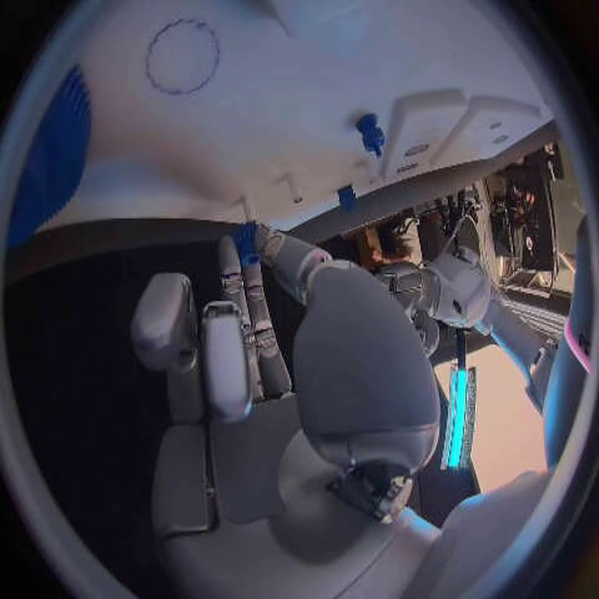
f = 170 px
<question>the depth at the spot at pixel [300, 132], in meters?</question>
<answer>Approximately 0.078 meters.</answer>
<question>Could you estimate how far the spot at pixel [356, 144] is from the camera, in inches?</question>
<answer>Roughly 4.0 inches.</answer>
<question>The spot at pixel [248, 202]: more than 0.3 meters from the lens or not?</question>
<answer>No.</answer>
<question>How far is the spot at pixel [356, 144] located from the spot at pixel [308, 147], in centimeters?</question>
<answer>4.0 centimeters or so.</answer>
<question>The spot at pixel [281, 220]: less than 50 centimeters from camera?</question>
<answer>Yes.</answer>
